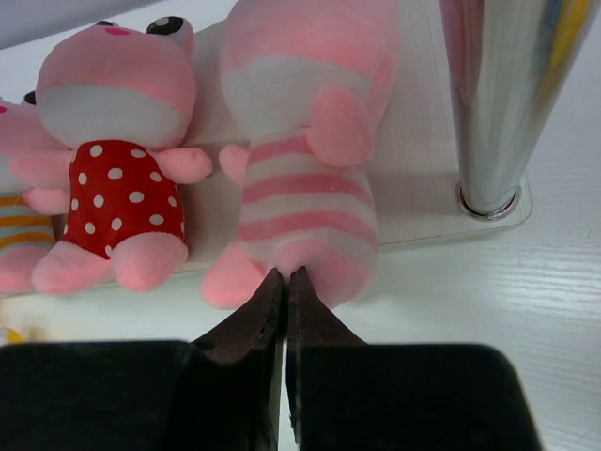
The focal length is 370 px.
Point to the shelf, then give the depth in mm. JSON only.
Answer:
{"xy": [413, 211], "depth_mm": 210}

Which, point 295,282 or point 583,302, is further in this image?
point 583,302

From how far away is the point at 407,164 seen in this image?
0.216m

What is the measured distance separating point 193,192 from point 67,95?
0.328 ft

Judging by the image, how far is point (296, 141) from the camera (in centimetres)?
16.8

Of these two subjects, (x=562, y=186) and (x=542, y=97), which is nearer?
(x=542, y=97)

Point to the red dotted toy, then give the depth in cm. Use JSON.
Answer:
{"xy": [117, 188], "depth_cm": 22.8}

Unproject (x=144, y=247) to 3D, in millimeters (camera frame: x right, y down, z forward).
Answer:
(-93, 11, 217)

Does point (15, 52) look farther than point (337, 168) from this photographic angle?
Yes

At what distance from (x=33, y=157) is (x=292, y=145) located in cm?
18.9

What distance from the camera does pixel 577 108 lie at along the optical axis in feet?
0.787

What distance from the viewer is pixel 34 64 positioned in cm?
53.2

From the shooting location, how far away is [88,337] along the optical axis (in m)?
0.400

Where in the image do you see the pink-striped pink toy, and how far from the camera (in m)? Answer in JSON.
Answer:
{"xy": [305, 188], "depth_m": 0.160}

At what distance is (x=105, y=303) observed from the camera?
0.396 meters

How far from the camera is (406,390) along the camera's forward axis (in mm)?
32

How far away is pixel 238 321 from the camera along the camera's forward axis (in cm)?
9.1

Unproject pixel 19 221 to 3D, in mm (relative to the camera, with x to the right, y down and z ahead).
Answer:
(-230, -6, 298)

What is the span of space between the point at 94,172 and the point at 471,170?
214 mm

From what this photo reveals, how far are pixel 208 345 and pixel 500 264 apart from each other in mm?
228
